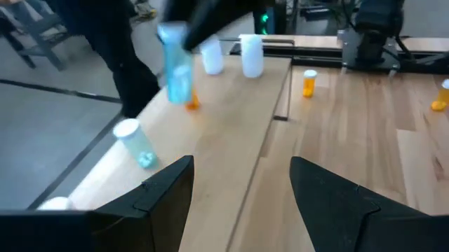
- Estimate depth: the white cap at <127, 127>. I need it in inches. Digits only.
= 9.4
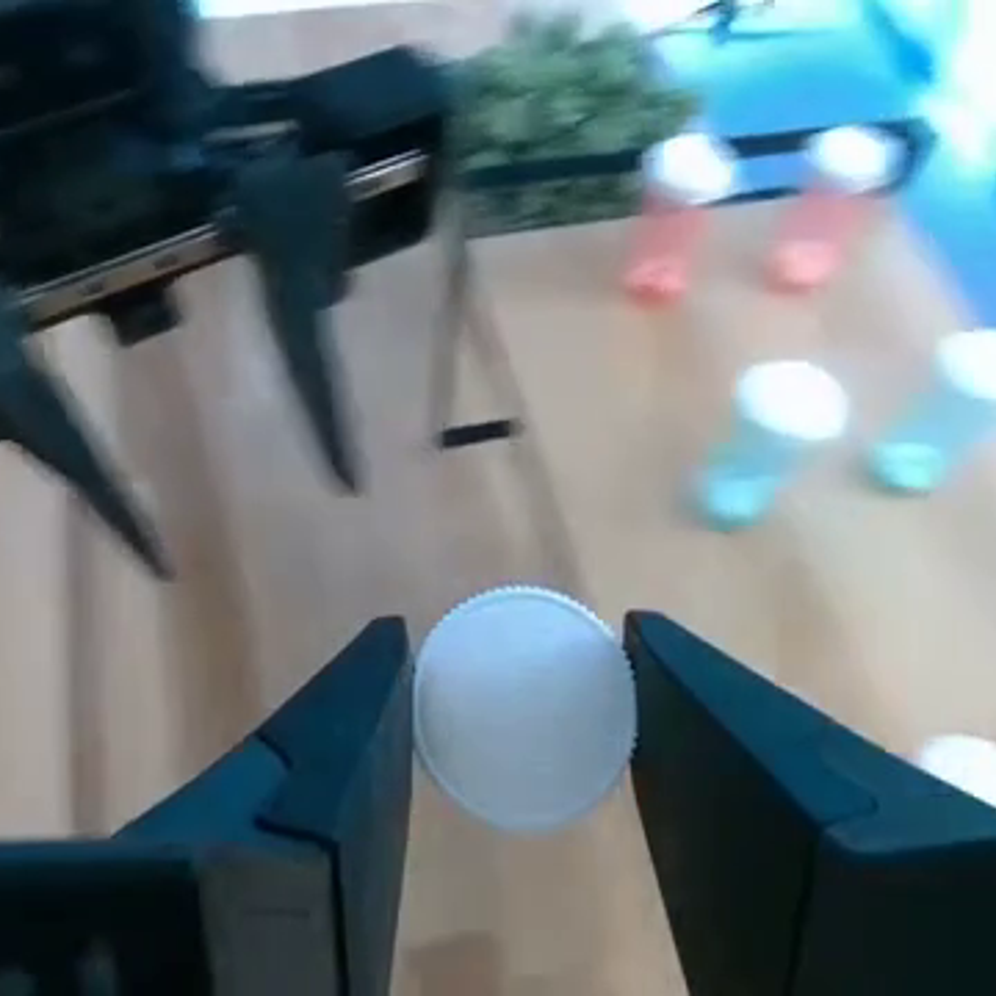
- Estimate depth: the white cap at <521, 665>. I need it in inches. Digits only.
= 4.0
